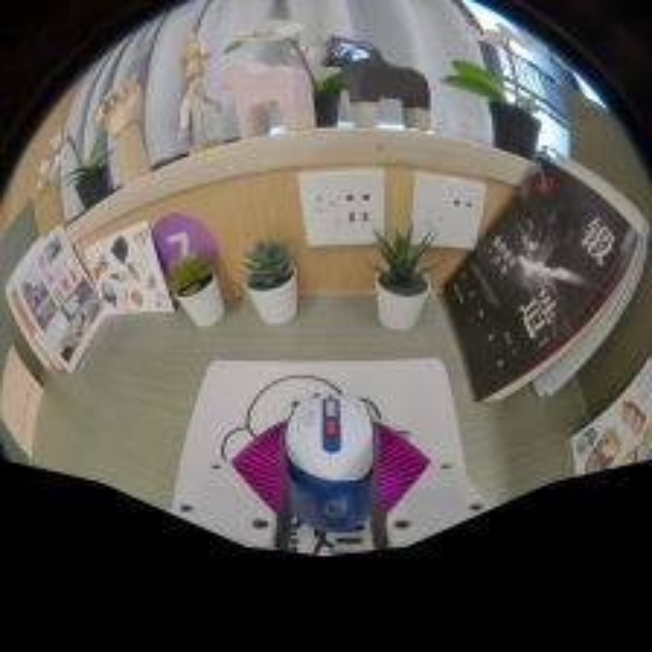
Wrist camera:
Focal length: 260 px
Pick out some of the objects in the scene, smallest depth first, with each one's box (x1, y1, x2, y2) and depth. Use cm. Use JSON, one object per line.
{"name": "white power outlet", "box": [413, 175, 486, 250], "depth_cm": 23.7}
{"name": "white mat", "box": [172, 358, 466, 547], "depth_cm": 23.7}
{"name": "white power outlet", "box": [300, 169, 384, 247], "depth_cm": 25.0}
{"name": "potted succulent", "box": [370, 227, 437, 332], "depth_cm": 26.4}
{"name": "potted succulent", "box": [244, 242, 297, 326], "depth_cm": 26.8}
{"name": "potted succulent", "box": [169, 253, 224, 326], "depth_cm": 27.2}
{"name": "purple round sticker", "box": [151, 212, 218, 271], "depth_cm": 28.0}
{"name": "sticker sheet", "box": [84, 221, 172, 314], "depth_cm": 30.9}

